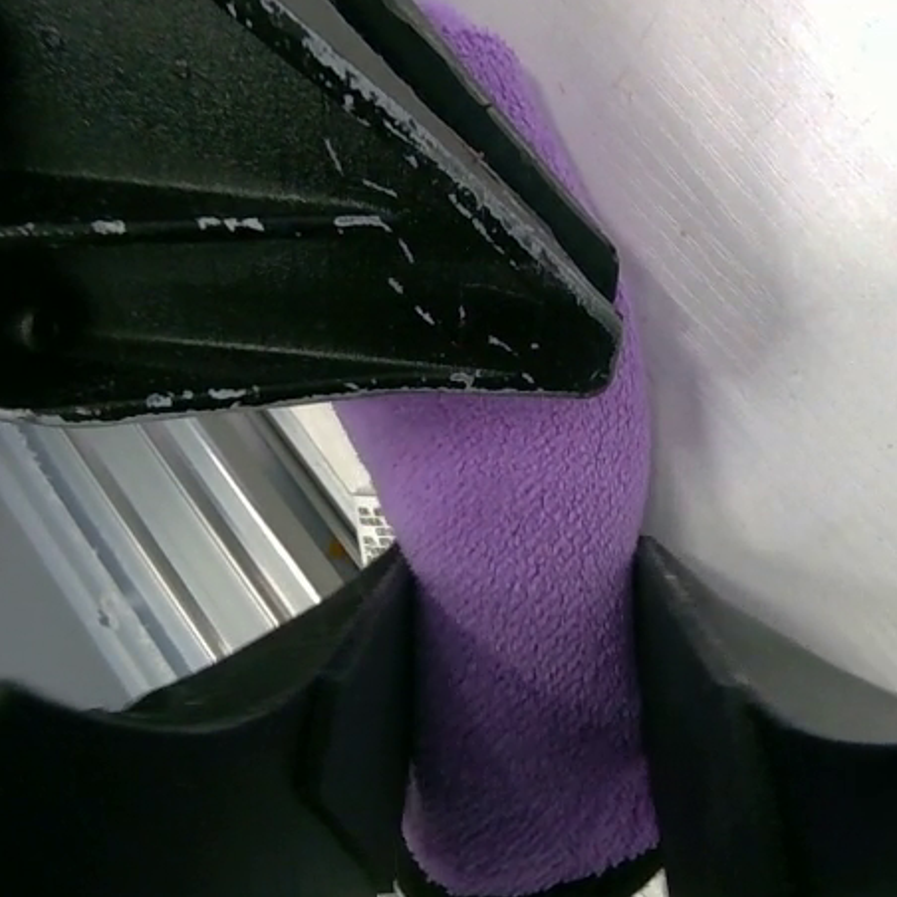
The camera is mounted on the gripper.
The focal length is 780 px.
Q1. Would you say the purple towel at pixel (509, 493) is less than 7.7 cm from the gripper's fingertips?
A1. Yes

